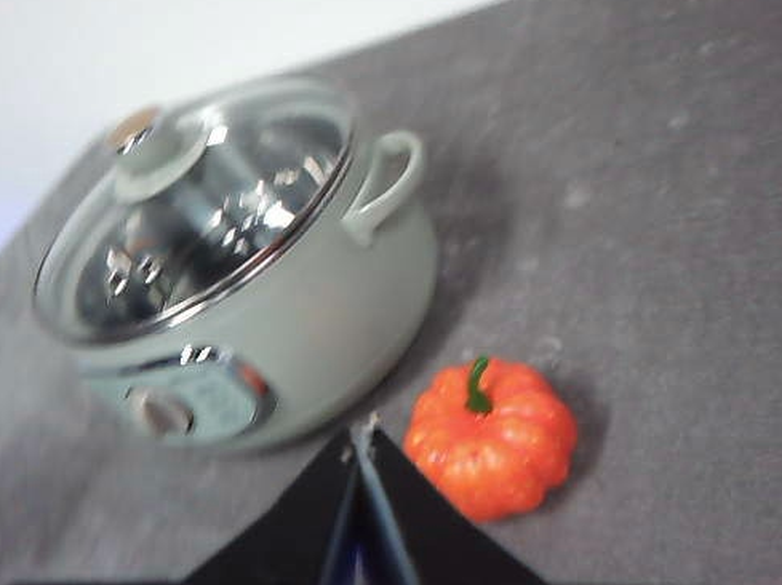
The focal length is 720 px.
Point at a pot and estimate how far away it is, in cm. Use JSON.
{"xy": [242, 299], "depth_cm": 37.0}
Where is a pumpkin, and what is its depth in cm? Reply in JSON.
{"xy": [490, 435], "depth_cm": 33.7}
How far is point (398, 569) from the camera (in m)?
0.086
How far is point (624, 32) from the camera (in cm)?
60.3
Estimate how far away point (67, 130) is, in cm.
107.4
